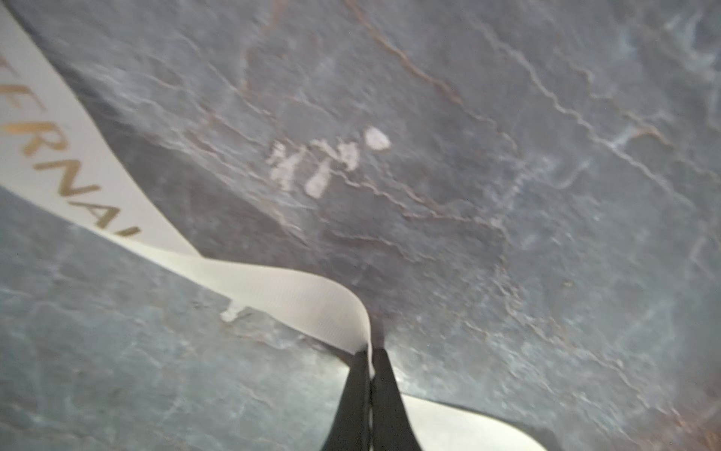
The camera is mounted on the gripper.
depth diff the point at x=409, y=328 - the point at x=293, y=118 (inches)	0.8
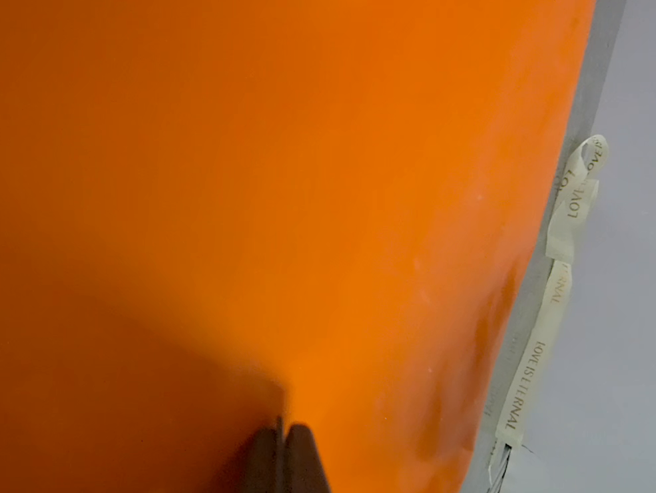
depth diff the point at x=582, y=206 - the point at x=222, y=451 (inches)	17.4
